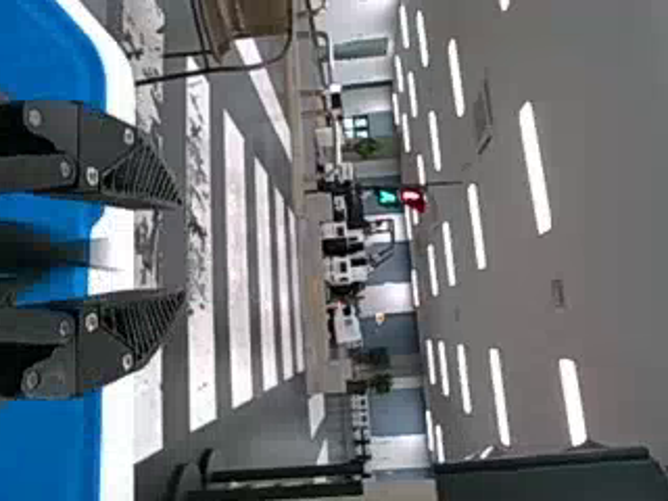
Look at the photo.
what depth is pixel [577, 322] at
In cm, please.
approx. 361.8 centimetres
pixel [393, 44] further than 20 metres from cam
no
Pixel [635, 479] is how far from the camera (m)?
approx. 1.396 metres
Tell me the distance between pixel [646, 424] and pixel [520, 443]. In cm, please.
approx. 272.2 centimetres
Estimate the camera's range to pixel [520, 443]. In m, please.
approx. 5.283 metres
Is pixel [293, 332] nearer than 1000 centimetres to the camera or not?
yes
